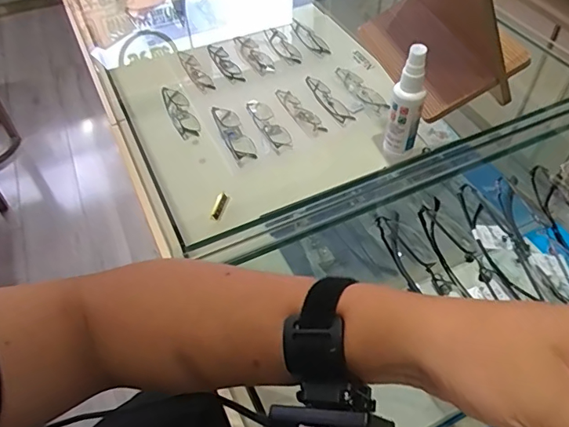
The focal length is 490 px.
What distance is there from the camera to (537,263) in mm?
403

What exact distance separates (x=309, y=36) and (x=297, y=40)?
26mm

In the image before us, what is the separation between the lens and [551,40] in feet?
4.684

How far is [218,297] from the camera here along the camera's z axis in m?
0.306

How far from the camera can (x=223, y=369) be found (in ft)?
1.005

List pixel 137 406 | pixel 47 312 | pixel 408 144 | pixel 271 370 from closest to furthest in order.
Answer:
pixel 271 370
pixel 47 312
pixel 408 144
pixel 137 406

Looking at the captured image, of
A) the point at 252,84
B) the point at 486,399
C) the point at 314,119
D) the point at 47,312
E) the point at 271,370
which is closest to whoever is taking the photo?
the point at 486,399

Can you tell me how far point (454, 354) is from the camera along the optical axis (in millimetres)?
228

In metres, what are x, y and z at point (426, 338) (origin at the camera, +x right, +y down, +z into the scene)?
(0.070, 0.062, 0.239)

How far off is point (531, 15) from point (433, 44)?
3.495 ft

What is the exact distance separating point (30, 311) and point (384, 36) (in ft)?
1.687

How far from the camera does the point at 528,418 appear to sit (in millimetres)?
205

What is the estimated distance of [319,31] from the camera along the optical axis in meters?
1.015

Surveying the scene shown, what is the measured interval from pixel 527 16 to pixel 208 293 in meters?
1.498

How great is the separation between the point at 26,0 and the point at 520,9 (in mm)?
2187

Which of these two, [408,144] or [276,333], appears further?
[408,144]

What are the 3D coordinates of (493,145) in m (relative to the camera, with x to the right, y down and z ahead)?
(0.221, -0.072, 0.514)

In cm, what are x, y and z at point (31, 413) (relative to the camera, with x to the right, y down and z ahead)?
(-16.1, 12.7, 31.0)

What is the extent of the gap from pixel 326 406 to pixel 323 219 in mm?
216

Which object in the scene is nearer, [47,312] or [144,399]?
[47,312]

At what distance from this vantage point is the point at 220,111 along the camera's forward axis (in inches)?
33.98

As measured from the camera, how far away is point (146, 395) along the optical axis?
2.243 ft

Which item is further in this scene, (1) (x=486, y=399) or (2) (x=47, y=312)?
(2) (x=47, y=312)
